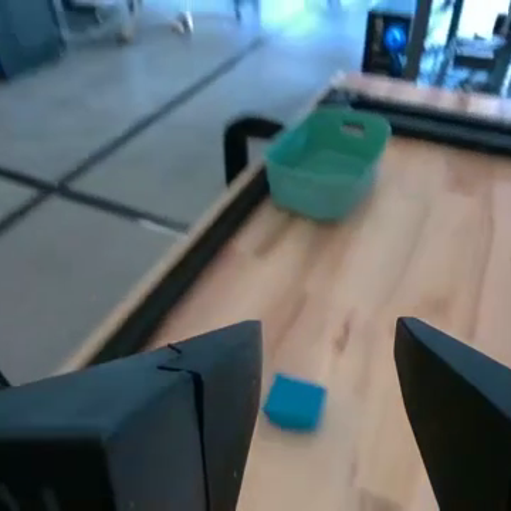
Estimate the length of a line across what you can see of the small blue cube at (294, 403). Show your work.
Actual size ≈ 3.4 cm
Endpoints: (287, 429), (302, 380)
Size in the image = √((302 - 287)² + (429 - 380)²) = 51 px
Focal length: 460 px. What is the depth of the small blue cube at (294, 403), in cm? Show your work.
Distance from the camera = focal length × actual size / size in the image = 460 × 3.4 / 51 = 30.7 cm
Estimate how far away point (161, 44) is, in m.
3.517
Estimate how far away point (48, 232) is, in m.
1.849
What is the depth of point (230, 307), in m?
0.408
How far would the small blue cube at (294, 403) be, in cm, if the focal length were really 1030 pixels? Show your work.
Distance from the camera = focal length × actual size / size in the image = 1030 × 3.4 / 51 = 68.7 cm
